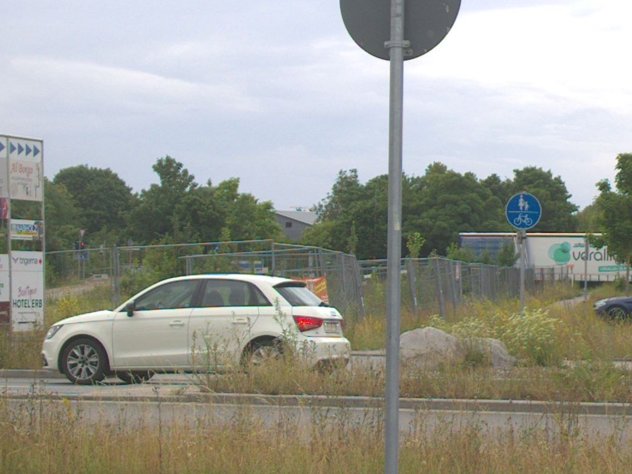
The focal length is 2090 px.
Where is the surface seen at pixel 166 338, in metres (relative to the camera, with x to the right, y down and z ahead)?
(-1.87, 1.26, 26.18)

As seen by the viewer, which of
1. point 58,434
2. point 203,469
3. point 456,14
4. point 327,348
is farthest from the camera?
point 327,348

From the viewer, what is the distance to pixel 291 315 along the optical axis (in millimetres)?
25687

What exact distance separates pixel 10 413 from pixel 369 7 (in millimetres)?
6086

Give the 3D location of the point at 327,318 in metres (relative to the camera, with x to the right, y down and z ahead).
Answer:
(0.15, 0.98, 25.50)

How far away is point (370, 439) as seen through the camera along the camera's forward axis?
1360 centimetres

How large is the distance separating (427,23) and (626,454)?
441cm

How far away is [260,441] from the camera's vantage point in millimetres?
13685

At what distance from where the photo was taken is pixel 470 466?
13.1m

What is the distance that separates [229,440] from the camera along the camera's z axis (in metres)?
13.8

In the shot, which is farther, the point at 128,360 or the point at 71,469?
the point at 128,360

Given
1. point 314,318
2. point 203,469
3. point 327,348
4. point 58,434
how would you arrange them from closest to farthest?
point 203,469 < point 58,434 < point 327,348 < point 314,318

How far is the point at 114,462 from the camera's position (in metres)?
13.9

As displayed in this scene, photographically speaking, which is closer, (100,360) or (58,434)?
(58,434)

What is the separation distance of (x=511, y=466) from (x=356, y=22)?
4529 mm

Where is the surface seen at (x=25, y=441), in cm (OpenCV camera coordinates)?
(-200, 140, 1450)

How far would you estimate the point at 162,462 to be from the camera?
13.9 meters

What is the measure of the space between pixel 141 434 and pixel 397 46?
690 cm

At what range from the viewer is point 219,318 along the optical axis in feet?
85.1

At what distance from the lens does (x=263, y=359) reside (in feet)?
74.3

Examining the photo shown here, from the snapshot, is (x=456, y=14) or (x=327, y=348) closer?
(x=456, y=14)

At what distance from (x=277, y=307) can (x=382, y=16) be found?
16.6 metres

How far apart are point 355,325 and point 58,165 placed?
337 inches
